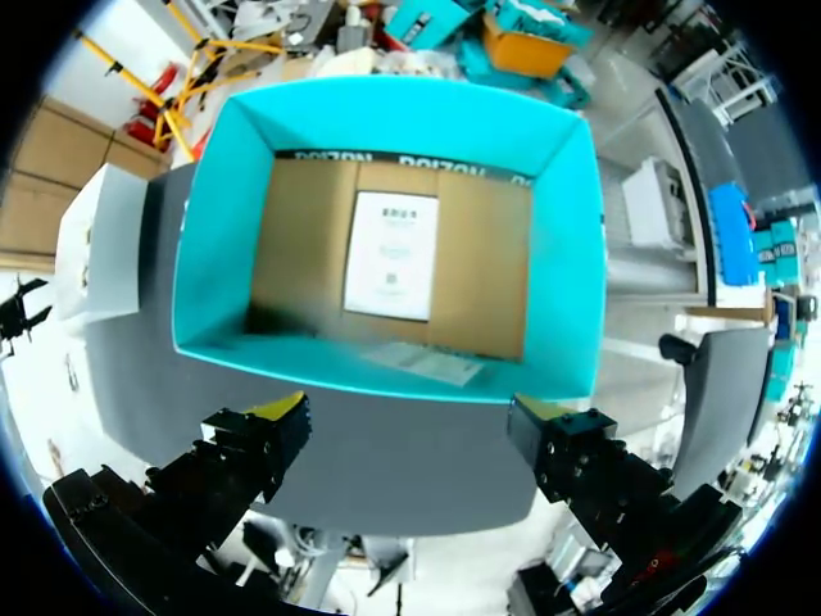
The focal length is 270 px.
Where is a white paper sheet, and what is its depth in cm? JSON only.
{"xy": [391, 254], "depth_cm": 34.3}
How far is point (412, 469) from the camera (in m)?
0.351
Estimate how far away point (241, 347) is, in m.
0.246
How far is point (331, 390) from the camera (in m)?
0.348
